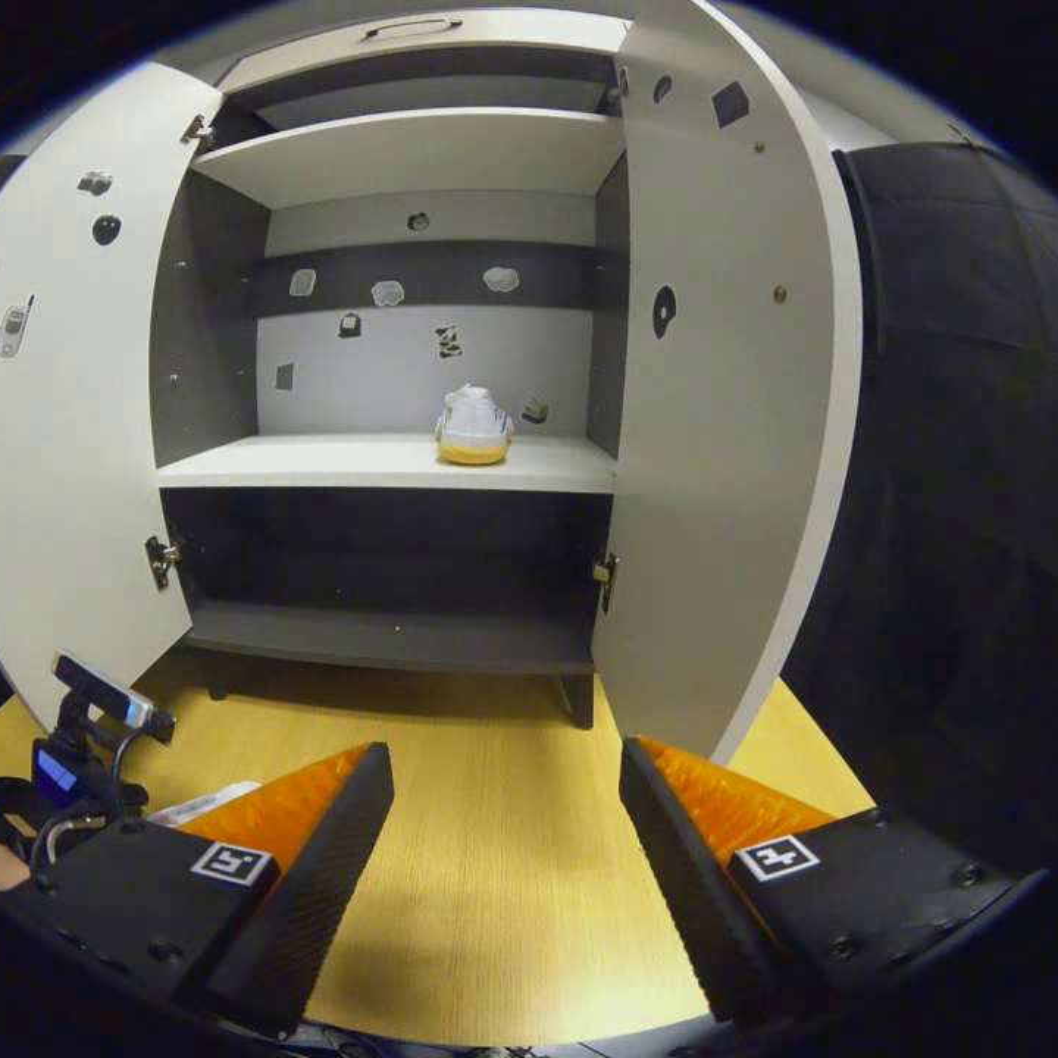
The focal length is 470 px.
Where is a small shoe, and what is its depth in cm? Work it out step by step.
Pixel: (476, 423)
Opposite edges: (437, 424), (512, 424)
Size in the image = 512 - 437 = 75 px
Actual size: about 6.6 cm
Distance = focal length * actual size / size in the image = 470 * 6.6 / 75 = 41.4 cm
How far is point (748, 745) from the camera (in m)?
0.453
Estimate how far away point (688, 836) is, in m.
0.078
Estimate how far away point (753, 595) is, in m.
0.179
